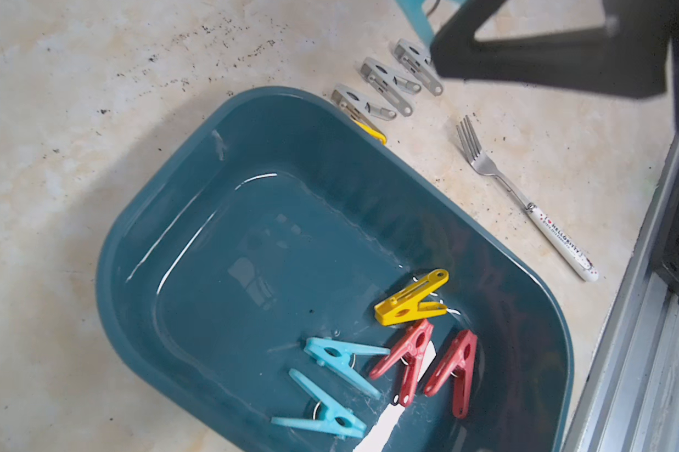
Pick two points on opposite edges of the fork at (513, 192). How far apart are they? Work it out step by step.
Real size ≈ 17.3 cm
Edges: (456, 126), (589, 281)
Size in pixels = sqrt((589 - 456)^2 + (281 - 126)^2) = 204 px
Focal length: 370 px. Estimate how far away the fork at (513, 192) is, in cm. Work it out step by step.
Depth = focal length * real size / size in pixels = 370 * 17.3 / 204 = 31.4 cm
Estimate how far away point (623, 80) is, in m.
0.116
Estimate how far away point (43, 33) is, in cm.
22.7
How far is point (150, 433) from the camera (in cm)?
19.3
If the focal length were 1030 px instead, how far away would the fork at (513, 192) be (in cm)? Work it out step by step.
Depth = focal length * real size / size in pixels = 1030 * 17.3 / 204 = 87.3 cm
